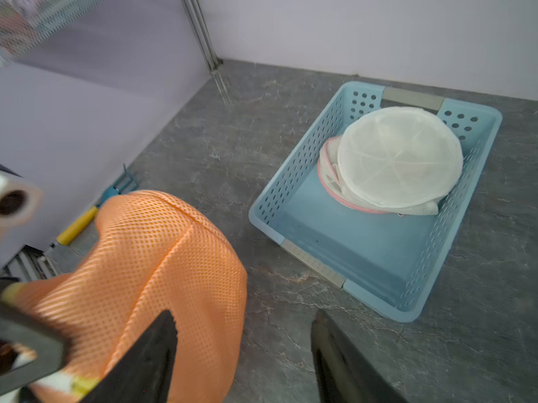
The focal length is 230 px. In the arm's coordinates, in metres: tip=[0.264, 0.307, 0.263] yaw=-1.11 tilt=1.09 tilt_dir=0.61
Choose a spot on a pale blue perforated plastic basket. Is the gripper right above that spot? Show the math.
Pale blue perforated plastic basket: pixel (381, 255)
Going straight down, the gripper lands at: (295, 352)
Gap right in the image ≈ 0.134 m
Gap up in the image ≈ 0.105 m
Image right, in the arm's axes = (cos(yaw), sin(yaw)) = (cos(-1.11), sin(-1.11)) = (0.445, -0.896)
Image up, in the arm's axes = (-sin(yaw), cos(yaw)) = (0.896, 0.445)
Move = gap right × image right + gap up × image up = 0.134 × (0.445, -0.896) + 0.105 × (0.896, 0.445) = (0.154, -0.073) m
Target = tip + move = (0.264, 0.307) + (0.154, -0.073) = (0.418, 0.234) m
Length of the move = √(0.154² + (-0.073)²) = 0.170 m
Lined up (within 0.02 m)? 0.170 ≥ 0.02, so no
